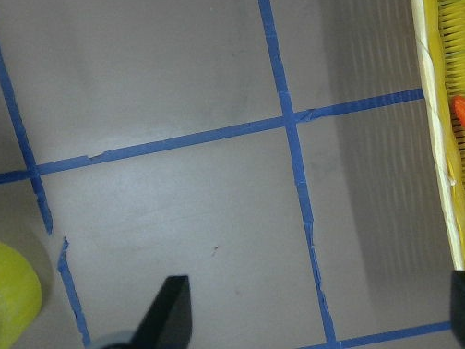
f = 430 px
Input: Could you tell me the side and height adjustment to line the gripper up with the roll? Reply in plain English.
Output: For the TCP to aim directly at the roll, the required in-plane correction is 26.3 cm left and 10.8 cm down.
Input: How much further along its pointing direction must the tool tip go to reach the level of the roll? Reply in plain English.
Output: Moving straight along its axis, the tool tip reaches the level of the roll after 21.7 cm.
